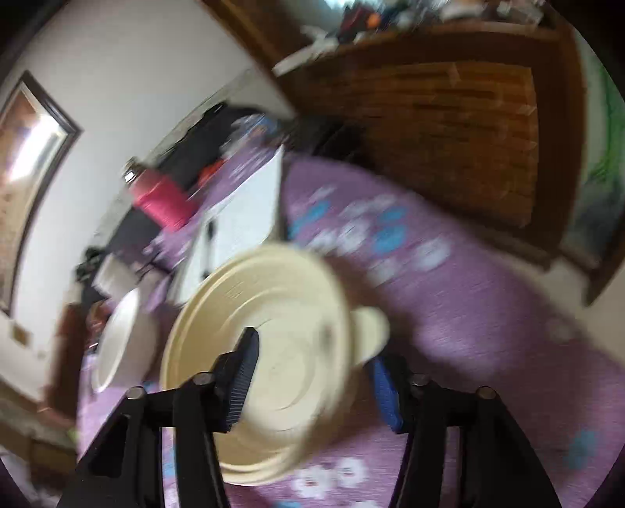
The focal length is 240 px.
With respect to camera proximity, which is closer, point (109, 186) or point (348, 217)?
point (348, 217)

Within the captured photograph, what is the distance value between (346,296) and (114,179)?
175.9cm

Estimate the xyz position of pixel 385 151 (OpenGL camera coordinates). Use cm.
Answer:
(33.1, 50.7, -90.7)

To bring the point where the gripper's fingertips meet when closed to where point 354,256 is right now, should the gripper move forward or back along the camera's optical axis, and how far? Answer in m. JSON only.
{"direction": "forward", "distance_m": 0.036}

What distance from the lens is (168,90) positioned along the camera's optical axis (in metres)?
1.014

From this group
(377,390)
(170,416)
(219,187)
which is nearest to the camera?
(170,416)

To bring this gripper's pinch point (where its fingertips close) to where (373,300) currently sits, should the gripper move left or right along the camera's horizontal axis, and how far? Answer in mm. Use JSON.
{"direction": "right", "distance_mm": 38}

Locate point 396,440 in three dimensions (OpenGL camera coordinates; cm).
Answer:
(4.5, -8.7, -9.3)

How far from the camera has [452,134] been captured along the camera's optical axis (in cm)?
54.1

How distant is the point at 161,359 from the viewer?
24.5 cm

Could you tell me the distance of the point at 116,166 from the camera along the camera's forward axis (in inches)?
42.65

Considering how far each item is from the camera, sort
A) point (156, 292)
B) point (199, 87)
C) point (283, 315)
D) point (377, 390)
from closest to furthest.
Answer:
1. point (377, 390)
2. point (283, 315)
3. point (156, 292)
4. point (199, 87)

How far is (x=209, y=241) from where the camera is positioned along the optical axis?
303 millimetres

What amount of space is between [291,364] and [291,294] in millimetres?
48

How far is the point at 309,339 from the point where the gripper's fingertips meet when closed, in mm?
24

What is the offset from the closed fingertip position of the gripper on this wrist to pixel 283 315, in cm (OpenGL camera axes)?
(-1.9, 0.4, -4.1)

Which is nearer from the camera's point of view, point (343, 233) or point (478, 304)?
point (478, 304)

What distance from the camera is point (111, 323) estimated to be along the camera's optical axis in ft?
0.898

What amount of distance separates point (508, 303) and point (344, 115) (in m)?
1.095

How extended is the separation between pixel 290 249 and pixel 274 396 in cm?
9.8

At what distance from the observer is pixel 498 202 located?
0.585 meters

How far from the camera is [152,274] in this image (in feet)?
1.226

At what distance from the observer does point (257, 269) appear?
0.543ft

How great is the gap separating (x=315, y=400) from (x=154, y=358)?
223mm

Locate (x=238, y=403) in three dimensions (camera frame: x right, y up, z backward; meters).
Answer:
(-0.027, -0.052, -0.080)

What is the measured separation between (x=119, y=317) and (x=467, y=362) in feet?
1.362
